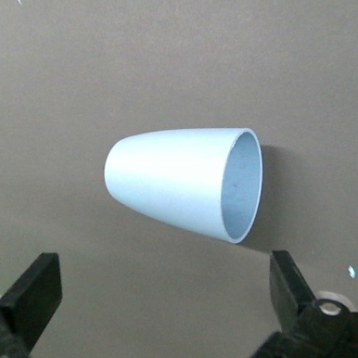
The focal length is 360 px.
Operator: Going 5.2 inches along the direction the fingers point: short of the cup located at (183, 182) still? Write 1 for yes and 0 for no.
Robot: 0
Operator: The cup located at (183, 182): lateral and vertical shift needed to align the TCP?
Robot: Shift 0.2 inches to the right and 1.1 inches up.
